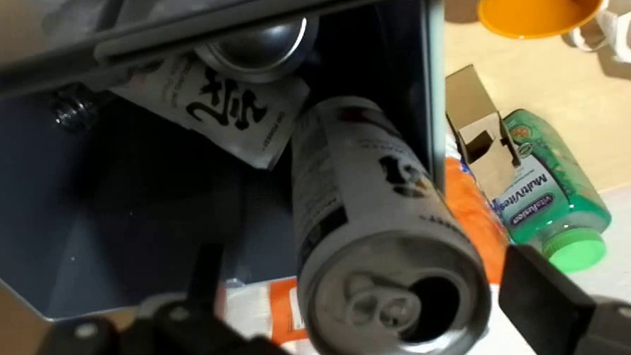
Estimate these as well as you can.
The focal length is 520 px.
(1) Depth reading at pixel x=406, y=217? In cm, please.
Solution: 15.7 centimeters
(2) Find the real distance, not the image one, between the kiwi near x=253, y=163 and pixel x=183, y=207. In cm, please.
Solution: I can't see the kiwi here.
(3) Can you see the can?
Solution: yes
